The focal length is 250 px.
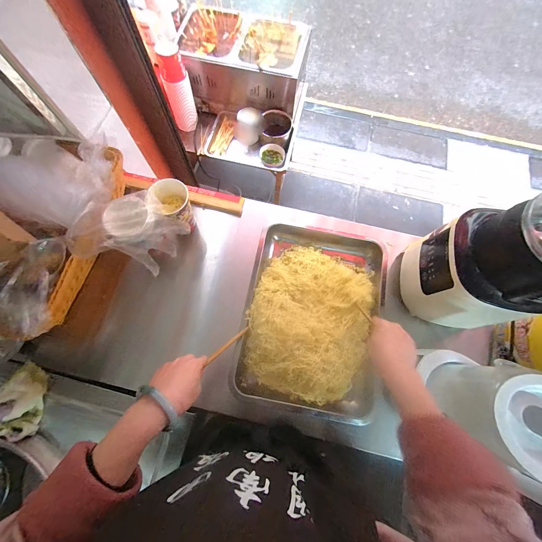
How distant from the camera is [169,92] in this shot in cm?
103.8

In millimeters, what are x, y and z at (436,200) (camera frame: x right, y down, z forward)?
(1084, -464, 1664)

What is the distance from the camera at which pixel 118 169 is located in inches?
22.54

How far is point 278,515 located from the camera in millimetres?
243

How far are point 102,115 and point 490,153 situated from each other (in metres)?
2.207

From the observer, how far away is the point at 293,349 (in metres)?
0.488

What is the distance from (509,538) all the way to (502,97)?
2.807 metres

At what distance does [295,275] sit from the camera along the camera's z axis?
1.812 feet

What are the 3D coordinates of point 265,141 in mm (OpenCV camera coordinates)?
(-23, -580, 1138)

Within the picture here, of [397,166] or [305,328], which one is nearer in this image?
[305,328]

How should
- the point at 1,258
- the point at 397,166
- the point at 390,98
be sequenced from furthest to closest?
the point at 390,98, the point at 397,166, the point at 1,258

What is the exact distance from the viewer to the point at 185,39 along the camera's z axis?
103.7cm

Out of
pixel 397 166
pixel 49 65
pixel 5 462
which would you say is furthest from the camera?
pixel 397 166

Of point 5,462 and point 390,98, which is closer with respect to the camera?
point 5,462

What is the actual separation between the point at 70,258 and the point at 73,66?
42.4 centimetres

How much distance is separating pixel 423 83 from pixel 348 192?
125.8cm

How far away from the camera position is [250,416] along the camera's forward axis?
2.247ft

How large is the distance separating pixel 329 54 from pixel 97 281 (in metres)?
2.360

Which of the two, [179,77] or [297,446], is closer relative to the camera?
[297,446]

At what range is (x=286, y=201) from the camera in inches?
65.94

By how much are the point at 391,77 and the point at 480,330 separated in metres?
2.244

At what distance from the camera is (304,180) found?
1659 mm

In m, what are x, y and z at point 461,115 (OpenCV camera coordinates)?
(1.472, -1.206, 1.970)
